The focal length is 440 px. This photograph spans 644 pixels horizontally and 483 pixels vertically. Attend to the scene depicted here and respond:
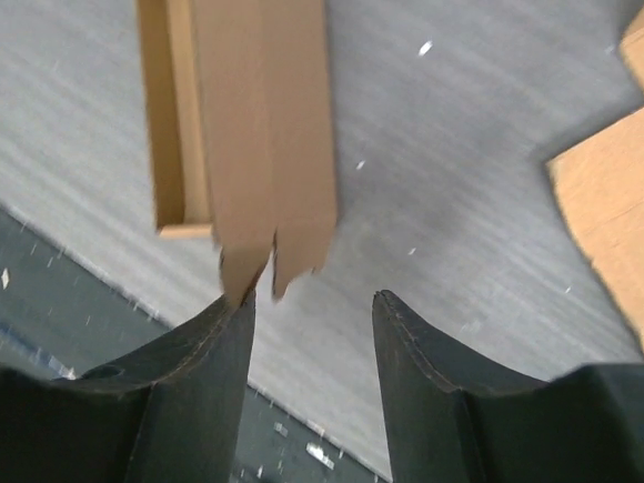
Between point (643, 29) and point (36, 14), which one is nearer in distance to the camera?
point (643, 29)

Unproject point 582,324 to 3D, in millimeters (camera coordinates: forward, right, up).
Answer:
(208, 125, -40)

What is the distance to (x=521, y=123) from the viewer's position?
0.20 metres

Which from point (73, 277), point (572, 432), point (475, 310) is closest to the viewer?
point (572, 432)

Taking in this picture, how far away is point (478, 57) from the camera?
204mm

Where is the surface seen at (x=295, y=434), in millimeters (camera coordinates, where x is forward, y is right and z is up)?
(230, -14, -103)

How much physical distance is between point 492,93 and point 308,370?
0.16m

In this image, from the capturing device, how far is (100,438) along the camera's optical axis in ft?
0.17

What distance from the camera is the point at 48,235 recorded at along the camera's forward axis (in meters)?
0.24

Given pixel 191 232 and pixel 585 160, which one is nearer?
pixel 585 160

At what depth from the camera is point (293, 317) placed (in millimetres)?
226

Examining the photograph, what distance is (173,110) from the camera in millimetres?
220

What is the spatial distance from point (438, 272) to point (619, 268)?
0.265 ft

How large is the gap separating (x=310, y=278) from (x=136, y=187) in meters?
0.10

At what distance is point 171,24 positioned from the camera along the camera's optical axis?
220 millimetres

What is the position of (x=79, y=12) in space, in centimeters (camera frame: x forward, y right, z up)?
(22.6, -12.7, 12.0)

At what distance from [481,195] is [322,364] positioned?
0.381 feet

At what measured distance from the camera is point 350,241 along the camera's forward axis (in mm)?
219

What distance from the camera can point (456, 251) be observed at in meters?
0.21

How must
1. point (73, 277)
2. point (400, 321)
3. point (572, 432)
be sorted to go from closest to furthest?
1. point (572, 432)
2. point (400, 321)
3. point (73, 277)

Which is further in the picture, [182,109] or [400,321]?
[182,109]

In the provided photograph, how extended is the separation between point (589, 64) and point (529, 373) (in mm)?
148

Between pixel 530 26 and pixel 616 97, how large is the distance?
2.01 inches
